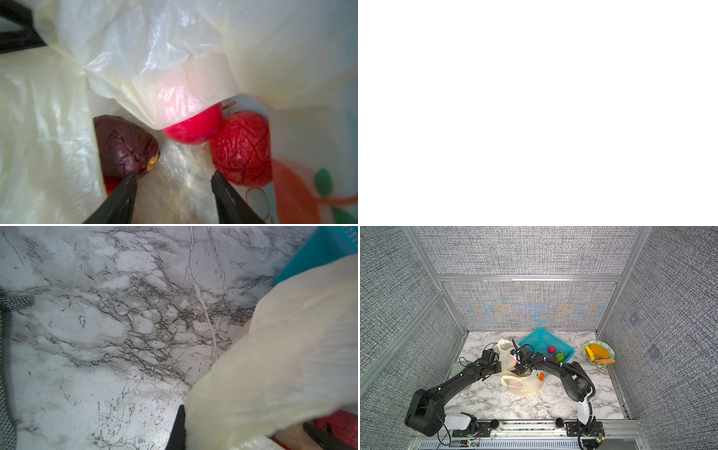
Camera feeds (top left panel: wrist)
Is the gripper pointing at the wrinkled red fruit seen at (242, 147) tightly enough, meaning within 2.8 centimetres? -> nope
How far does the wrinkled dark purple fruit seen at (123, 143) sit from the gripper fingertips? Answer in centimeters. -> 5.5 centimetres
Compute the distance along the gripper's forward axis from the finger tips to the wrinkled red fruit seen at (242, 147). Answer in centimeters. -> 1.9 centimetres
